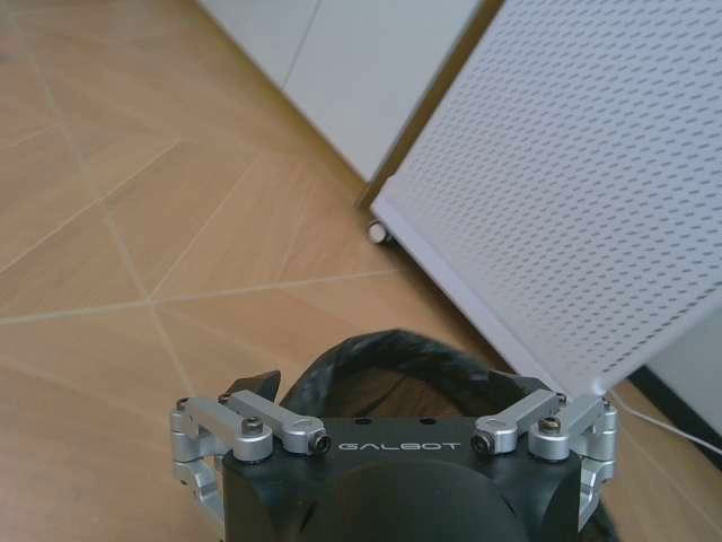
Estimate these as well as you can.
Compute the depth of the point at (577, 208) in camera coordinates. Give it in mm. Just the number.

687

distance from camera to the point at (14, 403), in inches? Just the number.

15.9

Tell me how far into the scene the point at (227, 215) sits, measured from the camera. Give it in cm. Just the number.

78.2

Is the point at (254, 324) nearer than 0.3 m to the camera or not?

No

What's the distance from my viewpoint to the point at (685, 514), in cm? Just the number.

82.7

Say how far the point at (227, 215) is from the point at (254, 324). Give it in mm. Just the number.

251

